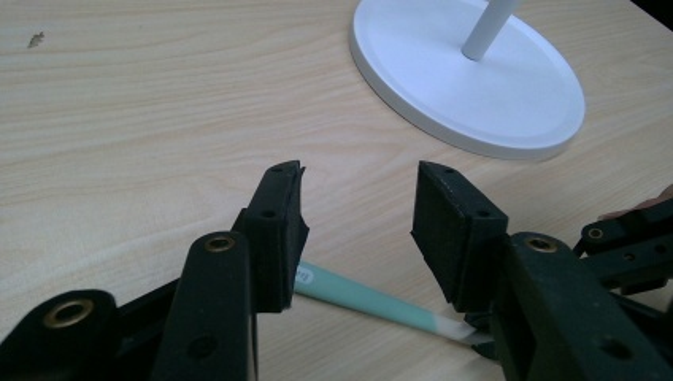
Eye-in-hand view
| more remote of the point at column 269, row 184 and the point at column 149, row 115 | the point at column 149, row 115 |
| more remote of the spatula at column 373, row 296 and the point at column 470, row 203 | the spatula at column 373, row 296 |
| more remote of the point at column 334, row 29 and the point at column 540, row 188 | the point at column 334, row 29 |
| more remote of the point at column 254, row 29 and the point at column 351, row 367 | the point at column 254, row 29 |
